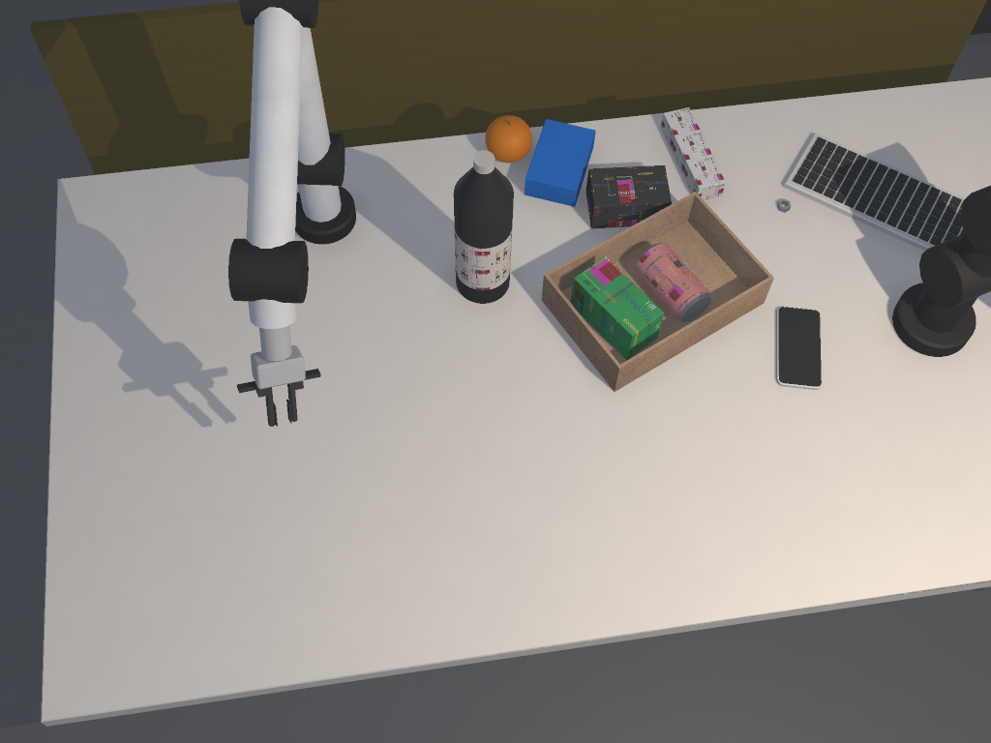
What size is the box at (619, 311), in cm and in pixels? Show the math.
True span ≈ 15.2 cm
Endpoints: (581, 273), (650, 342)
Span in the image = √((650 − 581)² + (342 − 273)²) = 98 px
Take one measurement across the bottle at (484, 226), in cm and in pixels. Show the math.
True span ≈ 8.5 cm
Endpoints: (454, 226), (511, 226)
Span in the image = 511 − 454 = 57 px
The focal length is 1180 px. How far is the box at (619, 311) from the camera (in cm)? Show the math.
Depth = focal length × true span ÷ span in the image = 1180 × 15.2 ÷ 98 = 183.0 cm
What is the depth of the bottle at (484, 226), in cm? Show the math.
Depth = focal length × true span ÷ span in the image = 1180 × 8.5 ÷ 57 = 176.0 cm
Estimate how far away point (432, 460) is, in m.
1.766
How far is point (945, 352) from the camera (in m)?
1.850
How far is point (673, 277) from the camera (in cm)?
185.0
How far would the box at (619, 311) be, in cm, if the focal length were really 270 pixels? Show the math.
Depth = focal length × true span ÷ span in the image = 270 × 15.2 ÷ 98 = 41.9 cm
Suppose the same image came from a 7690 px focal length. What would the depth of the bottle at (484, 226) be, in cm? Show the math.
Depth = focal length × true span ÷ span in the image = 7690 × 8.5 ÷ 57 = 1146.8 cm
